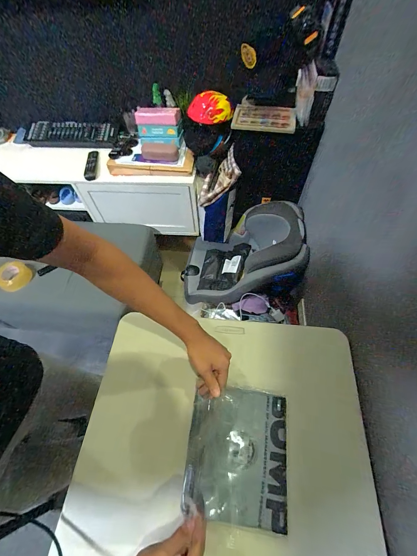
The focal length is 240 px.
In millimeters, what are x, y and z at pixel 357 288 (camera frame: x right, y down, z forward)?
(602, 43, 975)

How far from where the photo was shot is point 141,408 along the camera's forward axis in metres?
0.544

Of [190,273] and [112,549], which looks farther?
[190,273]

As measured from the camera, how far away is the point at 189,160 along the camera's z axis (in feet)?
3.735

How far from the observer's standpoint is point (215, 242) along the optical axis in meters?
1.381

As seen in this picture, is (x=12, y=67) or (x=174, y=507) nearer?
(x=174, y=507)

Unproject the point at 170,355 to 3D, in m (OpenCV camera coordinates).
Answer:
(-0.094, 0.189, 0.591)

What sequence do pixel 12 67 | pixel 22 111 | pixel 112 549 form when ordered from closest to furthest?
1. pixel 112 549
2. pixel 12 67
3. pixel 22 111

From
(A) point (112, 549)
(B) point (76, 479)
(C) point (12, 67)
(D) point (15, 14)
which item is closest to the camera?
(A) point (112, 549)

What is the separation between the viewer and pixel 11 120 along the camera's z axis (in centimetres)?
123.8

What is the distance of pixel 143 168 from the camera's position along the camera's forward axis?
1109 mm

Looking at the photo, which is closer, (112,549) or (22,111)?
(112,549)

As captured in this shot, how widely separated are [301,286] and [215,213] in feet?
1.909

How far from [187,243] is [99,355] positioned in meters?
0.803

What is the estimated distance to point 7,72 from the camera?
1070 millimetres

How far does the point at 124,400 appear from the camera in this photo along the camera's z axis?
0.554 metres

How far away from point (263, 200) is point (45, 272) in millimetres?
1104

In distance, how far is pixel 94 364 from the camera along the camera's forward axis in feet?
3.826

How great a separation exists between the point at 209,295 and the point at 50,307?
0.745 m

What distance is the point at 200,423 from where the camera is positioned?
487 millimetres

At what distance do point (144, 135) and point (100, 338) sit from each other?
973 mm

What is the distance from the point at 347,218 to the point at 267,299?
20.15 inches

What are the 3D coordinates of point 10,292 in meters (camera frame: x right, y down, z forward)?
(-0.891, 0.067, 1.098)
